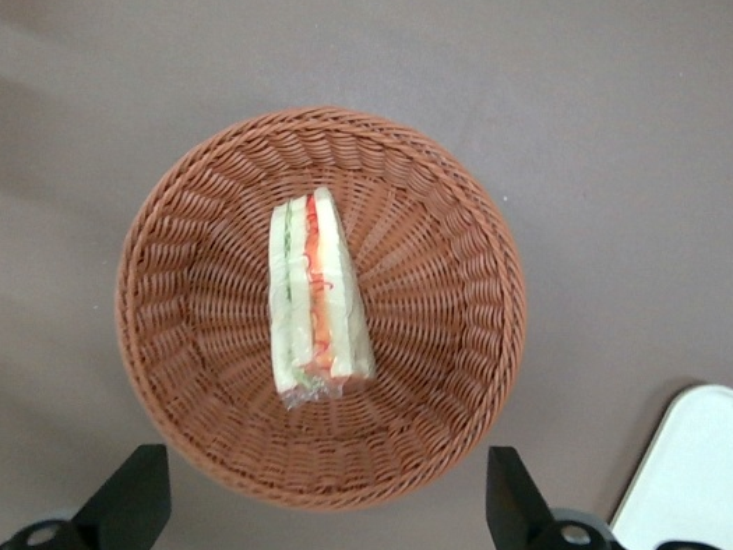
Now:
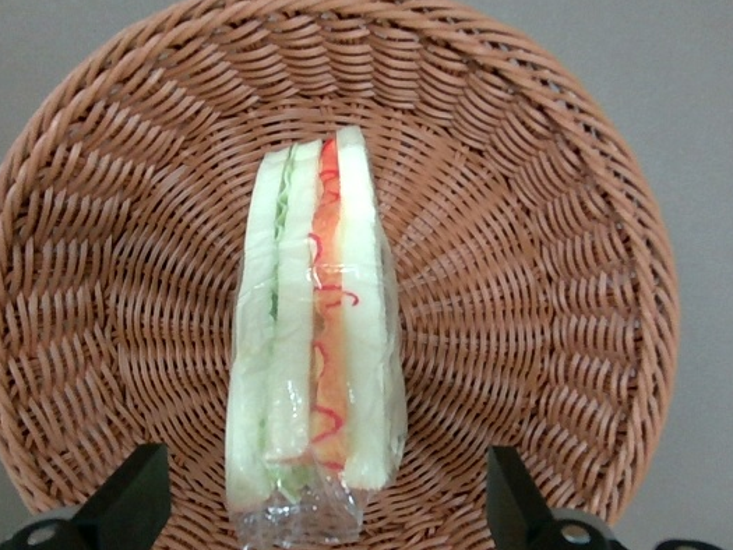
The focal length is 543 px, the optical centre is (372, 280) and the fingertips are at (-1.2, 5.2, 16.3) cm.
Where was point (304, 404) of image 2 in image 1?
[309, 340]
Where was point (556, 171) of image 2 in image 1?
[444, 199]
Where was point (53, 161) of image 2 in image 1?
[155, 228]
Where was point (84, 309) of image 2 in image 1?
[175, 312]
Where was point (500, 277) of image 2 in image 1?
[425, 264]
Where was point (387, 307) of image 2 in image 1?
[348, 288]
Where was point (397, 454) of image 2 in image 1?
[365, 366]
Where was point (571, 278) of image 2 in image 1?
[467, 259]
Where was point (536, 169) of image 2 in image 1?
[435, 198]
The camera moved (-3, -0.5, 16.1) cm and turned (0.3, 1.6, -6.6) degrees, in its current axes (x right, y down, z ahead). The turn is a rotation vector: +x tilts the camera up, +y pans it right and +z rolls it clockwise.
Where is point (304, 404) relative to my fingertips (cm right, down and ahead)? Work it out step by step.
In image 1: (309, 340)
Lens distortion: small
Without the rotation = (309, 340) rotated by (-0.3, -1.6, 6.6) degrees = (287, 335)
Parallax in y = 335 - 404 = -69 px
Pixels from centre = 335 - 280 = 55 px
Depth = (focal length * move down - pixels from centre * move ahead) / parallax = (543 * (-0.5) - 55 * 16.1) / (-69) = (-271.5 - 885.5) / (-69) = -1157 / (-69) = 16.8 cm
Right of the camera = (x - centre x) * depth / focal length = (304 - 372) * 16.8 / 543 = -2.1 cm
Down from the camera = (y - centre y) * depth / focal length = (404 - 280) * 16.8 / 543 = 3.8 cm
Offset = (right, down, depth) - fingertips = (-2.1, 3.8, 16.8) - (-1.2, 5.2, 16.3) = (-0.9, -1.4, 0.5) cm
Between the fingers? maybe
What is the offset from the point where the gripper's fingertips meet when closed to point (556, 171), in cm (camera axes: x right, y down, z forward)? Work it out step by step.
In image 1: (444, 199)
Lens distortion: small
Without the rotation = (444, 199) rotated by (-0.3, -1.6, 6.6) degrees = (437, 210)
Parallax in x = 437 - 556 = -119 px
Pixels from centre = 437 - 372 = 65 px
Depth = (focal length * move right - pixels from centre * move ahead) / parallax = (543 * (-3) - 65 * 16.1) / (-119) = (-1629 - 1046.5) / (-119) = -2675.5 / (-119) = 22.5 cm
Right of the camera = (x - centre x) * depth / focal length = (556 - 372) * 22.5 / 543 = 7.6 cm
Down from the camera = (y - centre y) * depth / focal length = (171 - 280) * 22.5 / 543 = -4.5 cm
Offset = (right, down, depth) - fingertips = (7.6, -4.5, 22.5) - (-1.2, 5.2, 16.3) = (8.8, -9.7, 6.2) cm
Between the fingers? no
